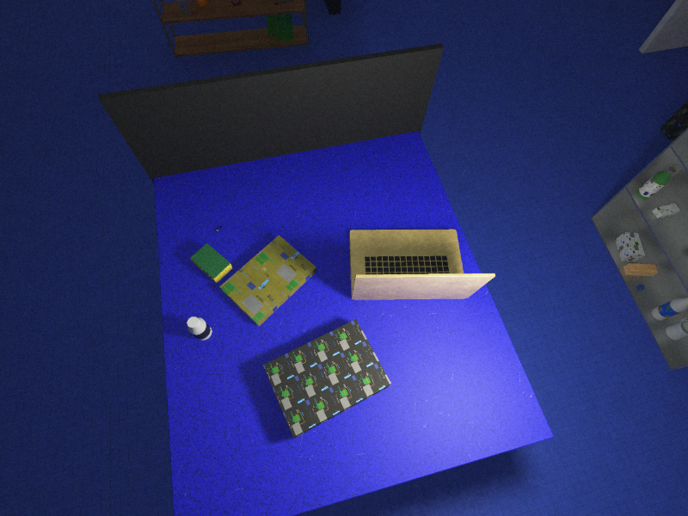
Q1. Find the depth of the box located at 325,377. [metres]
A1. About 1.06 meters.

Q2. Tell me how far into the scene the laptop located at 409,260 sits, measured from the camera. [metres]
A2. About 1.27 meters.

Q3. Report the depth value at the book located at 268,279. [metres]
A3. About 1.21 meters.

Q4. Which one is deeper in the image, the sponge located at 211,262 or the point at 47,316?
A4. The point at 47,316.

